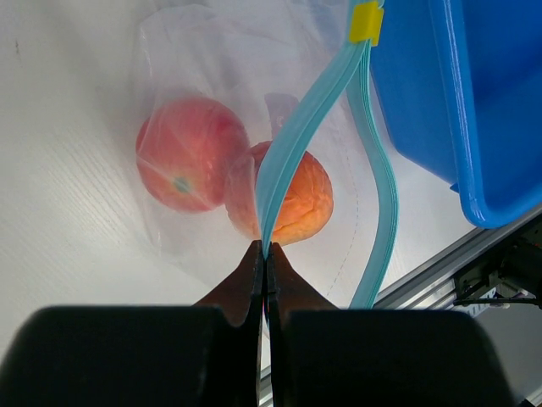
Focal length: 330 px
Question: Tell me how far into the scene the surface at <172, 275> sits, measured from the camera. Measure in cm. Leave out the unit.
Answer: 31.9

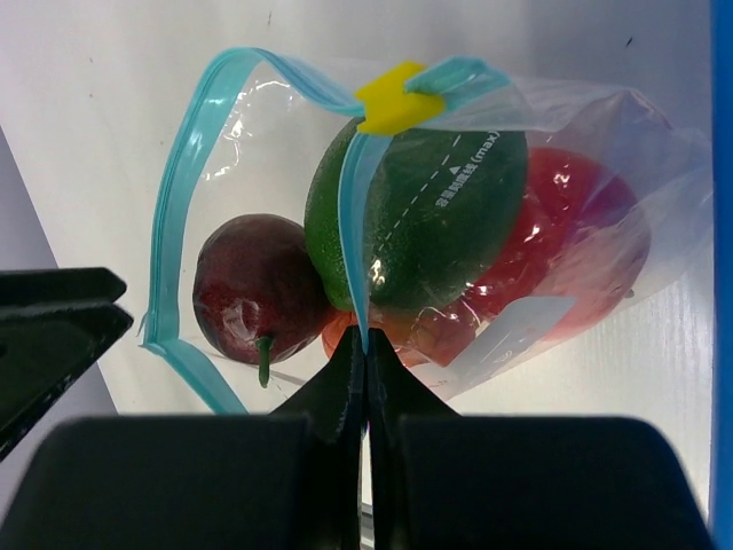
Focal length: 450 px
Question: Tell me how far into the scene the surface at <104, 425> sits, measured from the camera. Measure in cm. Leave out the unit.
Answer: 3.4

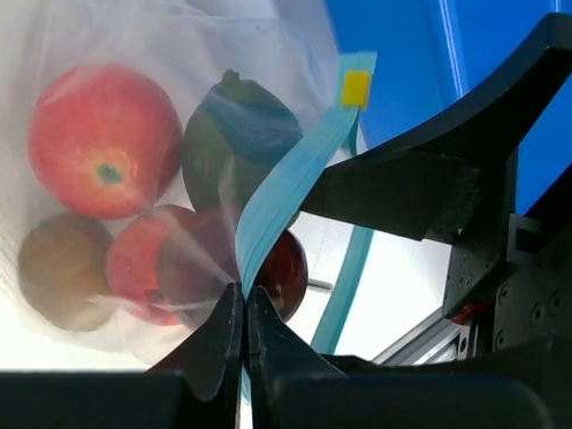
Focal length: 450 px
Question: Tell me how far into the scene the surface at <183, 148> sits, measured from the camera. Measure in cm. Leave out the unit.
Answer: 23.5

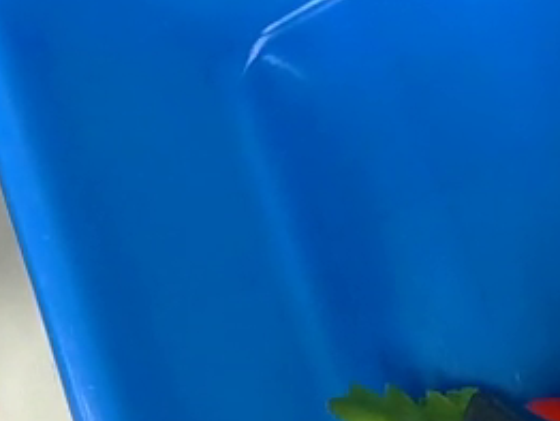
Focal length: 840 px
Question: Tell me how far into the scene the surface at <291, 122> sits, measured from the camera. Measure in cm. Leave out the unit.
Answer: 34.2

